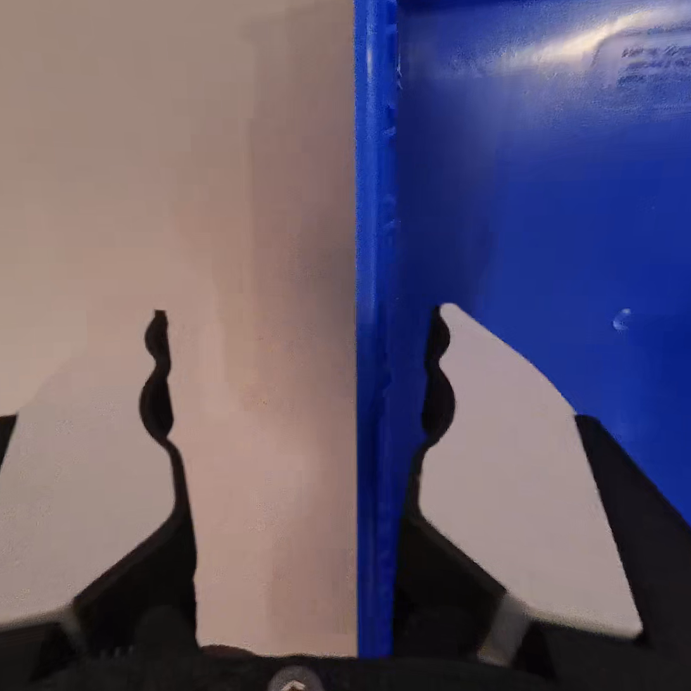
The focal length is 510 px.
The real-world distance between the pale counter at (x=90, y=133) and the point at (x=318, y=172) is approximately 9.8 cm.
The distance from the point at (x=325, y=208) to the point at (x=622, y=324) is 13.0 cm.
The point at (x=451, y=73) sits 19.6 cm from the camera.
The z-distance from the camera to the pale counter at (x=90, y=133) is 20.7 cm.
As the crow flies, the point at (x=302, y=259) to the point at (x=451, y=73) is 9.0 cm.
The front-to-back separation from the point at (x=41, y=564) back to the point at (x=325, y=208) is 14.9 cm.
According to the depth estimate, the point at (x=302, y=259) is 21.8 cm from the camera.
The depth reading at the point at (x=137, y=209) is 21.4 cm.
